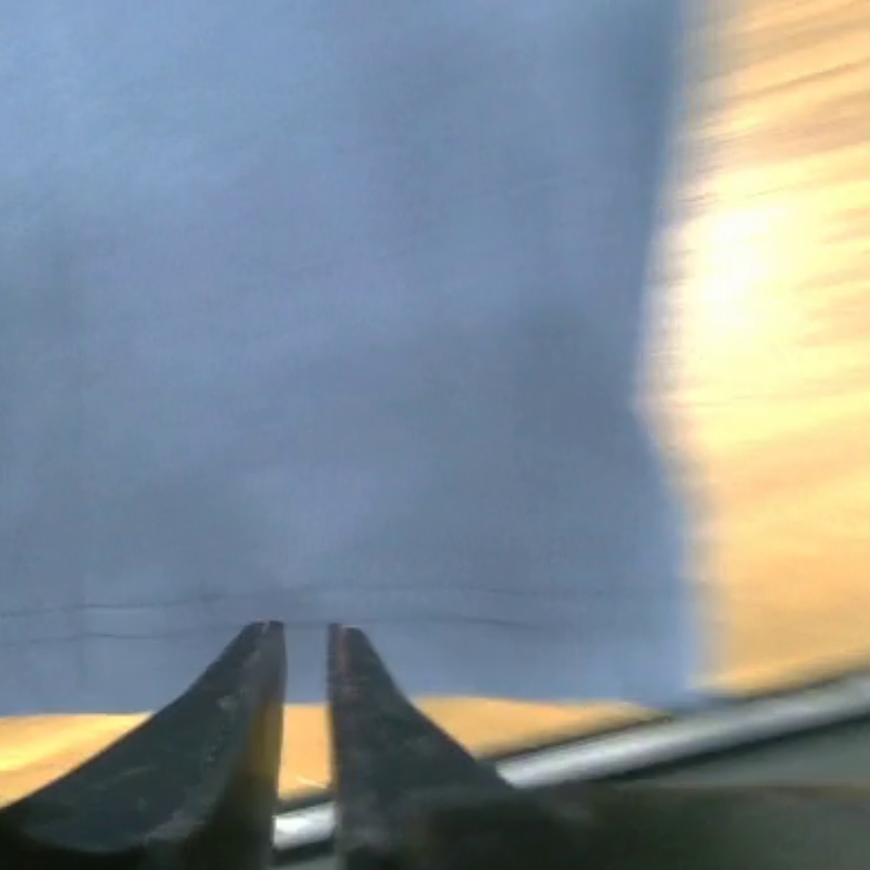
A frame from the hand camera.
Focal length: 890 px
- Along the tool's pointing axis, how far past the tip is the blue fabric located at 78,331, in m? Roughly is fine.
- Along where the gripper points, the separation between its tips and the blue fabric located at 78,331 is 0.05 m.
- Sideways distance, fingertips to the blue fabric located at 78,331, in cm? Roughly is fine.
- The sideways correction needed to align the end effector with the blue fabric located at 78,331 is 4 cm to the left.
